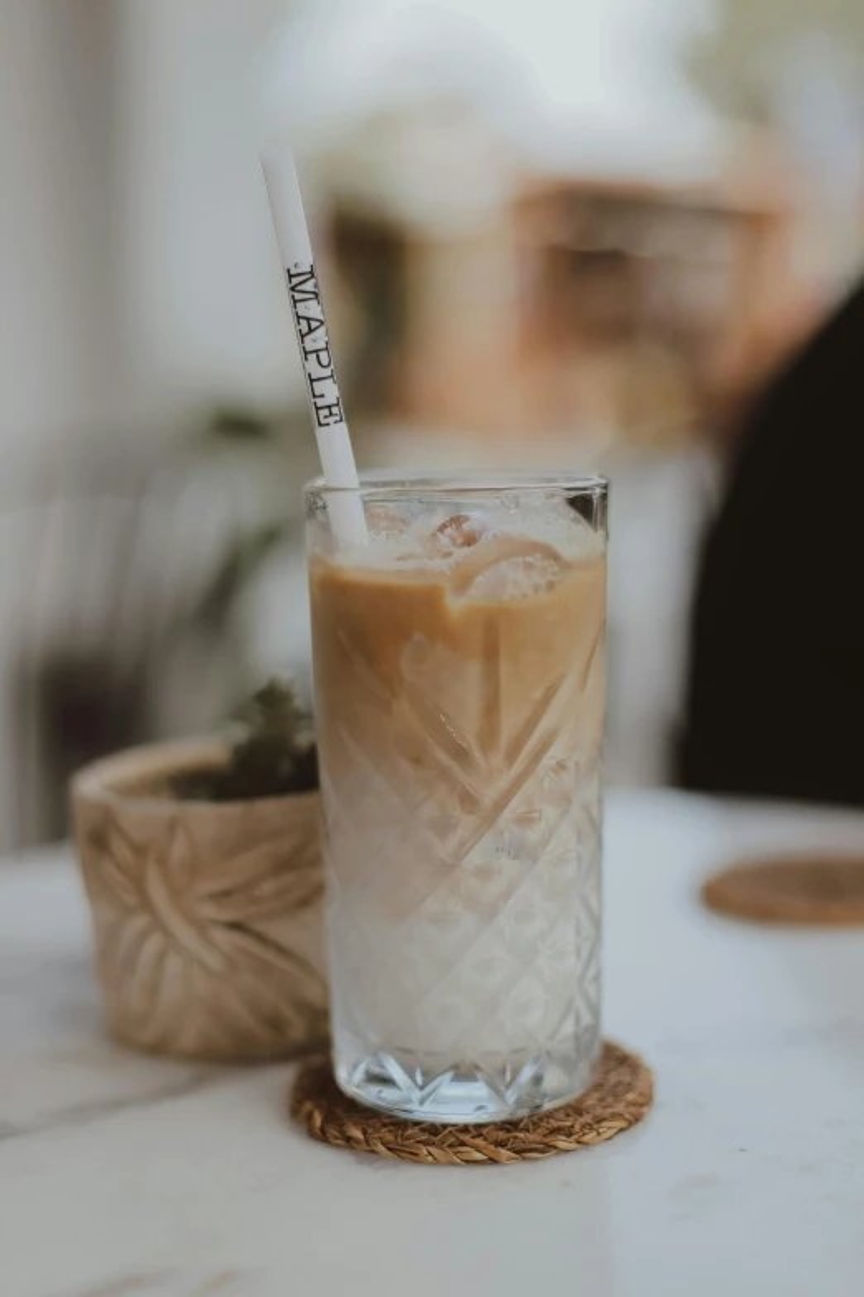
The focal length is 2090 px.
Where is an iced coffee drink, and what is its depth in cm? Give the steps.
Pixel: (462, 791)
Edge pixels: (462, 483), (462, 1119)
Size in pixels = 1119 − 483 = 636 px
Real size ≈ 15.3 cm
Depth = focal length × real size / size in pixels = 2090 × 15.3 / 636 = 50.3 cm
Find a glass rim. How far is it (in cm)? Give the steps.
Pixel: (459, 485)
Edge pixels: (303, 488), (608, 482)
Size in pixels = √((608 − 303)² + (488 − 482)²) = 305 px
Real size ≈ 7.7 cm
Depth = focal length × real size / size in pixels = 2090 × 7.7 / 305 = 52.8 cm
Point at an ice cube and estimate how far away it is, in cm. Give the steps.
Pixel: (508, 569)
Edge pixels: (452, 579), (565, 561)
Size in pixels = √((565 − 452)² + (579 − 561)²) = 114 px
Real size ≈ 2.7 cm
Depth = focal length × real size / size in pixels = 2090 × 2.7 / 114 = 49.5 cm
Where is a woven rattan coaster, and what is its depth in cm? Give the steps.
Pixel: (477, 1142)
Edge pixels: (295, 1119), (646, 1112)
Size in pixels = √((646 − 295)² + (1119 − 1112)²) = 351 px
Real size ≈ 8.4 cm
Depth = focal length × real size / size in pixels = 2090 × 8.4 / 351 = 50.0 cm
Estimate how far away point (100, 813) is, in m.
0.567
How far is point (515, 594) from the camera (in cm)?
49.9
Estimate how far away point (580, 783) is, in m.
0.516
